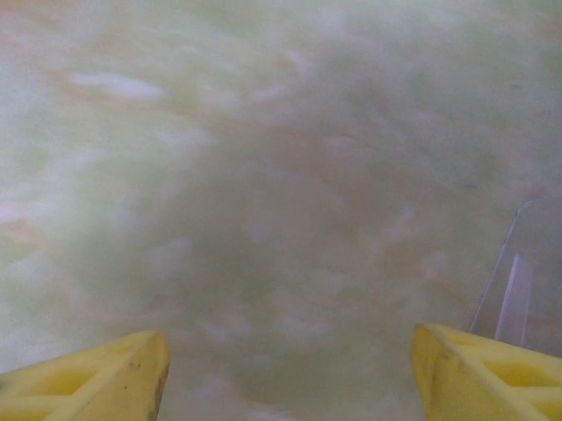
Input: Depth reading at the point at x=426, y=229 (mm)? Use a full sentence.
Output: The point at x=426, y=229 lies at roughly 124 mm from the camera.
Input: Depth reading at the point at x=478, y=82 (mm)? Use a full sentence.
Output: The point at x=478, y=82 lies at roughly 135 mm from the camera.
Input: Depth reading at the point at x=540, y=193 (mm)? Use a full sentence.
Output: The point at x=540, y=193 lies at roughly 131 mm from the camera.
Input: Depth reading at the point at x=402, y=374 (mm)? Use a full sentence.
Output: The point at x=402, y=374 lies at roughly 116 mm from the camera.
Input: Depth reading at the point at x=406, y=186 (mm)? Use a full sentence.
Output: The point at x=406, y=186 lies at roughly 125 mm from the camera.
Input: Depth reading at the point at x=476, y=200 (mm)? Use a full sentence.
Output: The point at x=476, y=200 lies at roughly 128 mm from the camera.
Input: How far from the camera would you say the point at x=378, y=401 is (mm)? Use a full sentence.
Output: The z-distance from the camera to the point at x=378, y=401 is 114 mm.
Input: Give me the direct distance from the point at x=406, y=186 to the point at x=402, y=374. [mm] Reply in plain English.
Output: Straight-line distance, the point at x=406, y=186 to the point at x=402, y=374: 66 mm.
